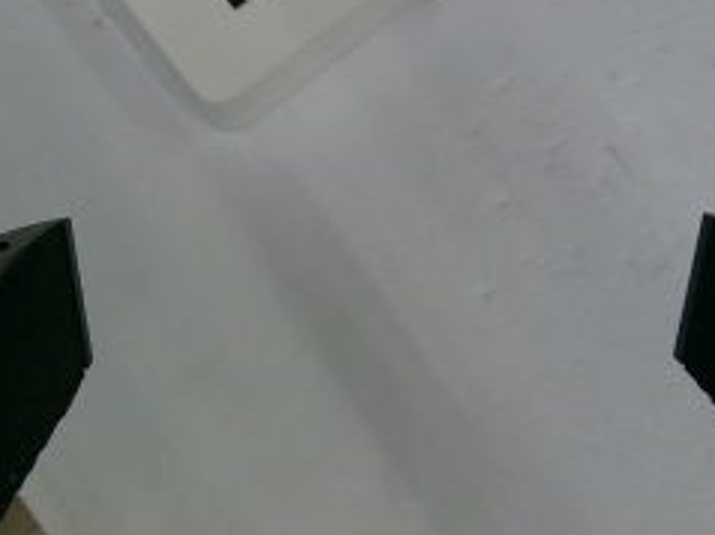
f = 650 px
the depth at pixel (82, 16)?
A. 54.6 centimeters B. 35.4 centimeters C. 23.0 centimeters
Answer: C. 23.0 centimeters
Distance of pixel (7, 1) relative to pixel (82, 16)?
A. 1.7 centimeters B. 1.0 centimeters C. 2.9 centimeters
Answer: C. 2.9 centimeters
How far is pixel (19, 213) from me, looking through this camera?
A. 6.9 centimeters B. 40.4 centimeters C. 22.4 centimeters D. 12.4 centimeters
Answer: C. 22.4 centimeters
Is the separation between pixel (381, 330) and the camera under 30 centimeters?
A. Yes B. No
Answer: A. Yes
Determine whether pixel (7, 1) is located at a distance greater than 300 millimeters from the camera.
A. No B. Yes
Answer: A. No
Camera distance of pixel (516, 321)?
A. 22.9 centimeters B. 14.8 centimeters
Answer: A. 22.9 centimeters
